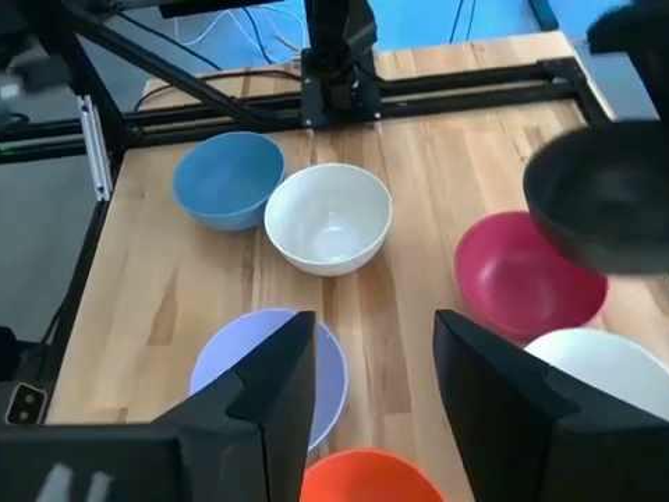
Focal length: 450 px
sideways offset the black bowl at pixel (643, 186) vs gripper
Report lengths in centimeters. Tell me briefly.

24.3 centimeters right.

